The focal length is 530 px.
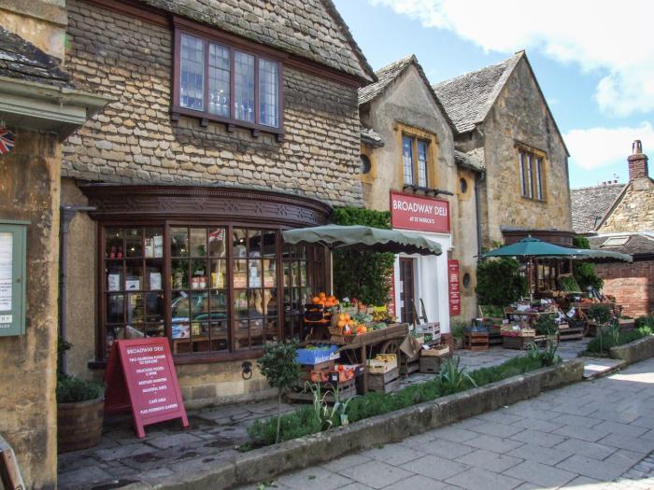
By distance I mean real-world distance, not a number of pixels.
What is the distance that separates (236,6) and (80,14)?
2.66 meters

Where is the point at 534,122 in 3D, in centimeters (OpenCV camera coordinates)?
(699, -411, 1766)

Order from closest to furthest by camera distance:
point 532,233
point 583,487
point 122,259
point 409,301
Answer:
point 583,487
point 122,259
point 409,301
point 532,233

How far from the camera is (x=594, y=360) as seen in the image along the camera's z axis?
1104 centimetres

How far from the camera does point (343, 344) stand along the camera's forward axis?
7711 mm

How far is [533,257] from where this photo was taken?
15828 mm

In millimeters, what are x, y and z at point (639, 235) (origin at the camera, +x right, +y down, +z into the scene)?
(12653, -378, 21266)

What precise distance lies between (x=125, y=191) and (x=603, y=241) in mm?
20561

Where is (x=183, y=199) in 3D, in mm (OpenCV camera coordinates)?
(-2056, -656, 7531)

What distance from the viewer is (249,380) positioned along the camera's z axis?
315 inches

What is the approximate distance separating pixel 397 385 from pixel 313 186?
155 inches

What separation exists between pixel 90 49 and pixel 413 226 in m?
7.88

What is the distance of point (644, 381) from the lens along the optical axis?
945 centimetres

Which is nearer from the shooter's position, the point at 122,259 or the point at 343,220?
the point at 122,259

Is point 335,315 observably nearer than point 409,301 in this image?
Yes

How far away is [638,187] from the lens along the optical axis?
83.3 ft

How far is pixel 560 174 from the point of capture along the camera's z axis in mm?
18734

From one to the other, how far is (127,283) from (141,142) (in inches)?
82.2

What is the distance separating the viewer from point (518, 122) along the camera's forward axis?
16.8m

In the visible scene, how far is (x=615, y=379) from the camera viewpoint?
9648mm

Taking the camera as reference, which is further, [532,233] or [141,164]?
[532,233]

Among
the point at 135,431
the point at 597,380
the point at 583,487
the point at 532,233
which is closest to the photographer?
the point at 583,487

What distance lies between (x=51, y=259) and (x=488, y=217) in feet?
41.6
